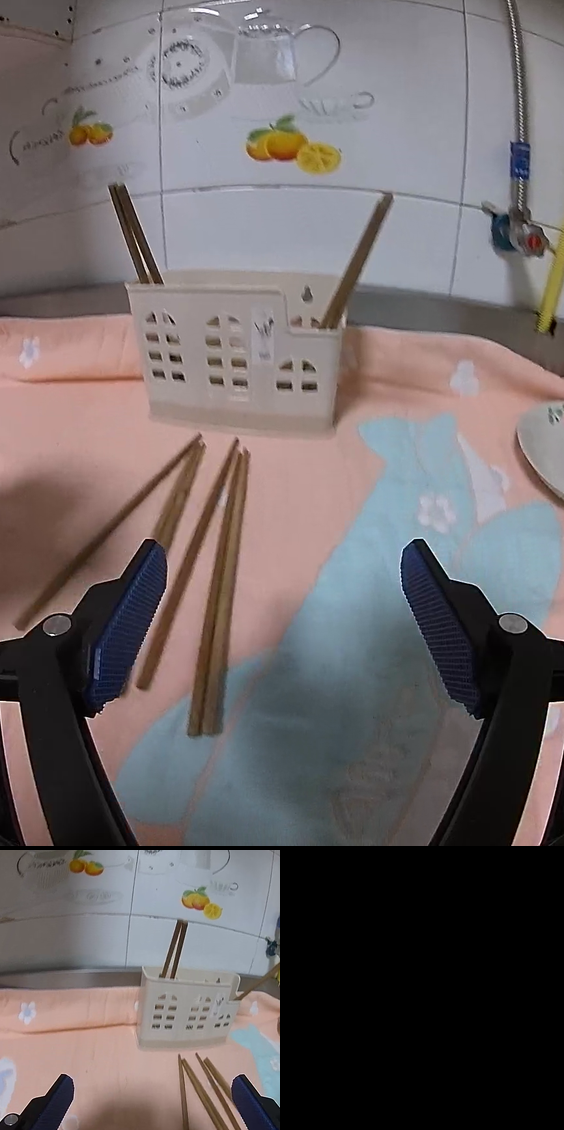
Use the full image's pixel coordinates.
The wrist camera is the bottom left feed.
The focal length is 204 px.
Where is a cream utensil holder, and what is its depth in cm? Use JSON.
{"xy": [185, 1013], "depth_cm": 34.2}
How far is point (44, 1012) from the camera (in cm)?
36.5
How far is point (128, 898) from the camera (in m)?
0.33
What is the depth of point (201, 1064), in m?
0.36
